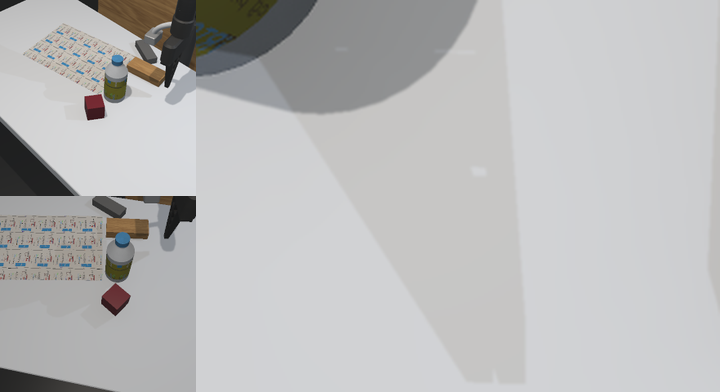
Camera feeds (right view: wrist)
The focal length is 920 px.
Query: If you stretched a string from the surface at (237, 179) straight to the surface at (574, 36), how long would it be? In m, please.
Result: 0.069 m.
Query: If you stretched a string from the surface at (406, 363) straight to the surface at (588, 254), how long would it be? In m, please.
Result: 0.040 m.
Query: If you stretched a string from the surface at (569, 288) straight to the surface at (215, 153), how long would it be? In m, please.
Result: 0.072 m.
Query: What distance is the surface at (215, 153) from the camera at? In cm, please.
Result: 18.0 cm.
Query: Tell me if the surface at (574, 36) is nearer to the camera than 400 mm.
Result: Yep.
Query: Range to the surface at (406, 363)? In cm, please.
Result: 17.5 cm.
